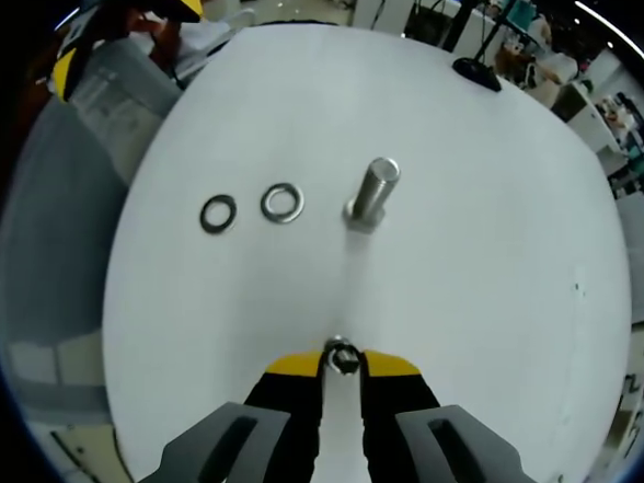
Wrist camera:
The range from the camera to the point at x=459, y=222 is 19cm.
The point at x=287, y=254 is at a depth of 17cm.
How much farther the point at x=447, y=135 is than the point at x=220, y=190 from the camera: 3cm.
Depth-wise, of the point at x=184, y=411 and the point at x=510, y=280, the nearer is the point at x=184, y=411.
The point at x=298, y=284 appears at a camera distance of 17cm.
